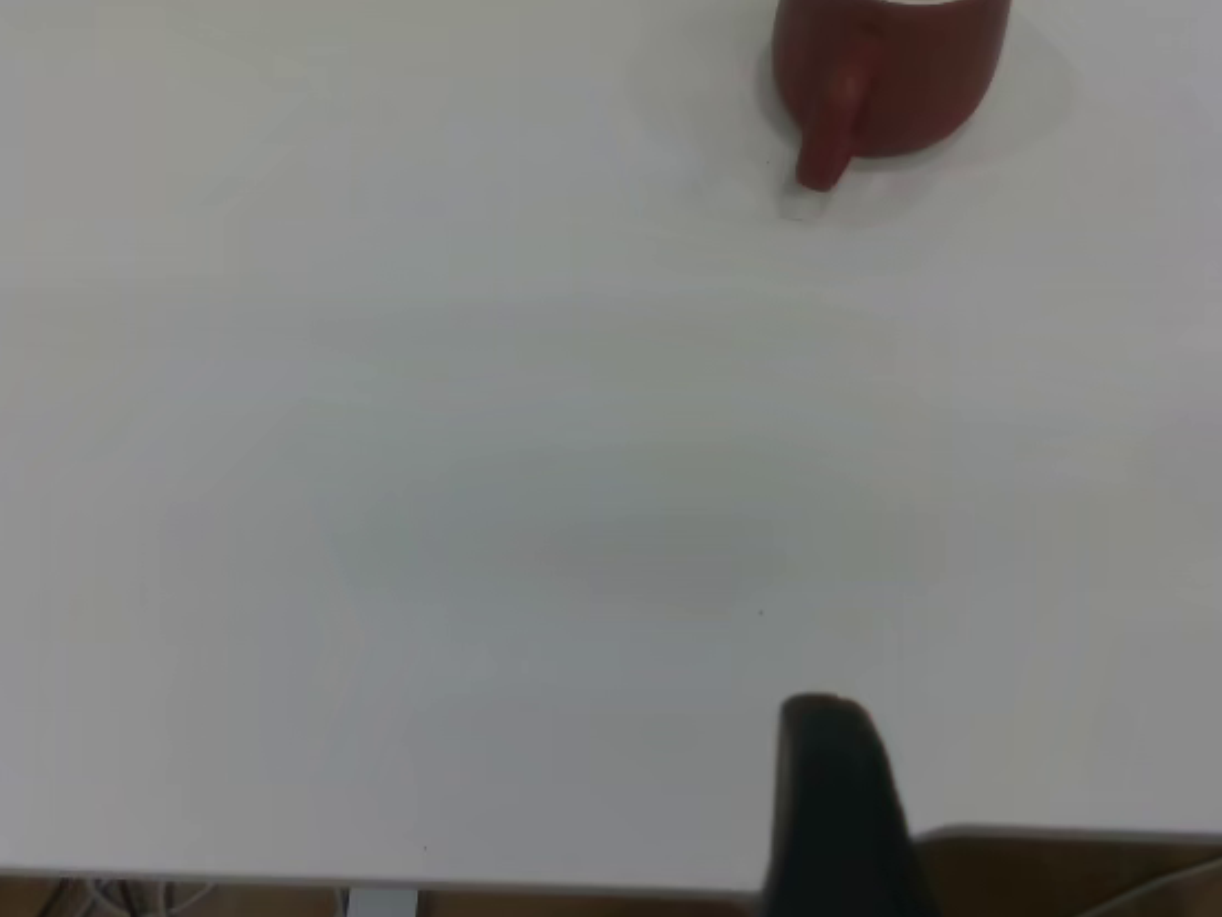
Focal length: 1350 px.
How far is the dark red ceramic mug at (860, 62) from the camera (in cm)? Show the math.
Physical span ≈ 8.8 cm
Edges: (774, 62), (995, 62)
Apparent span = 995 - 774 = 221 px
Distance = focal length × physical span / apparent span = 1350 × 8.8 / 221 = 53.8 cm
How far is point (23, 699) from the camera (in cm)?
47.6
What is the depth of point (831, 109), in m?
0.51
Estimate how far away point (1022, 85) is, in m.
0.58
